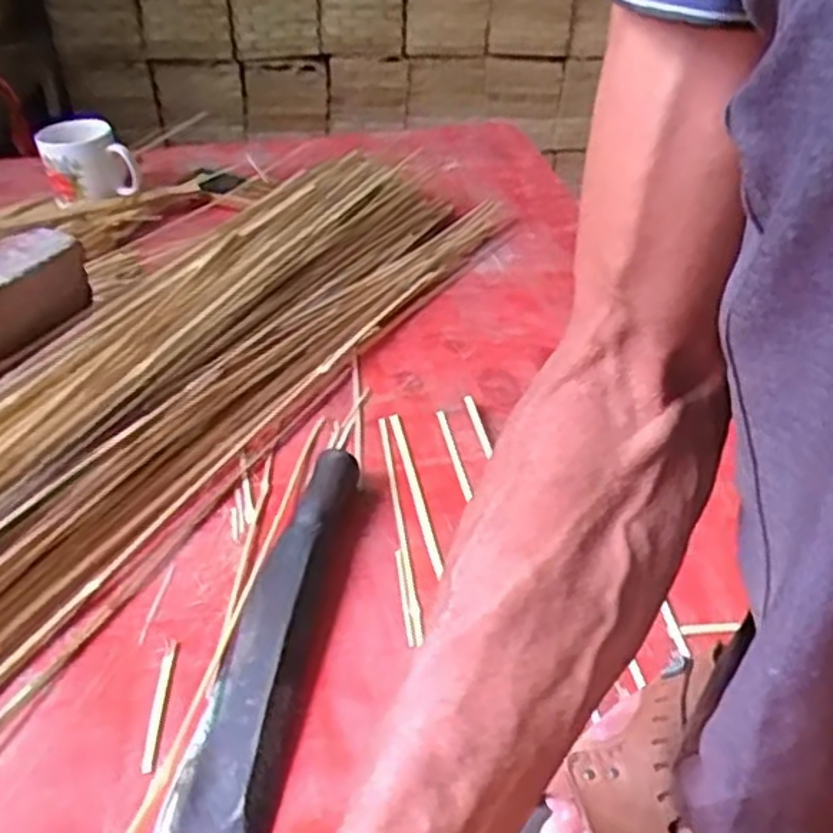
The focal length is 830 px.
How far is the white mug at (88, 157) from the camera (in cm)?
94.3
